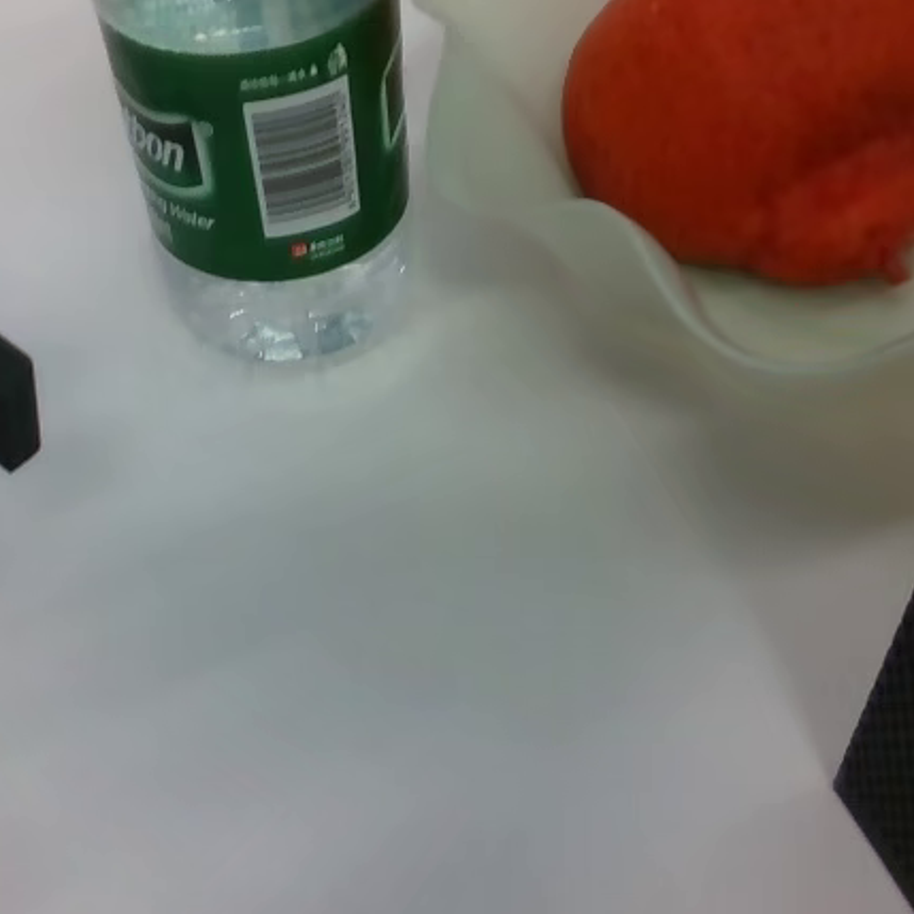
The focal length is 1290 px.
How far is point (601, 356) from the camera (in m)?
0.295
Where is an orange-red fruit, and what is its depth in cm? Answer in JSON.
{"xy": [772, 131], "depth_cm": 27.3}
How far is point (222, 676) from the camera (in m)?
0.249
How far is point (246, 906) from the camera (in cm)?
21.9
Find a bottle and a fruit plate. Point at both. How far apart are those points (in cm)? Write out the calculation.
Bottle: at (260, 96), depth ~ 24.4 cm
Fruit plate: at (497, 156), depth ~ 26.8 cm
Gap in the image plane ~ 4.7 cm
Depth gap = 26.8 - 24.4 = 2.4 cm
Straight-line distance = sqrt(gap in the image plane**2 + depth gap**2) = sqrt(4.7**2 + 2.4**2) = 5.3 cm
